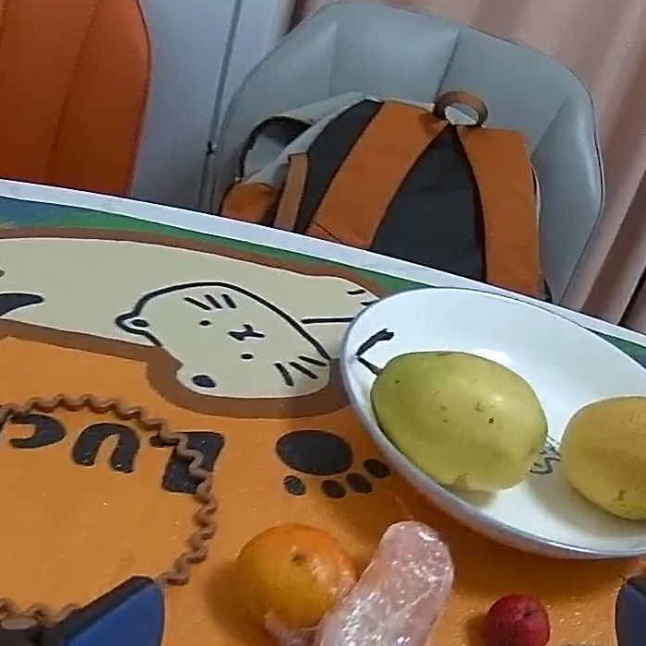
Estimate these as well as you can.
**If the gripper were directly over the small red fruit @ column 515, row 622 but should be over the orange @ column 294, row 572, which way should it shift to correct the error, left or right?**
Left.

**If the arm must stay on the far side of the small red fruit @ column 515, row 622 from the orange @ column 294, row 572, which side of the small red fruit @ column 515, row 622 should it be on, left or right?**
Right.

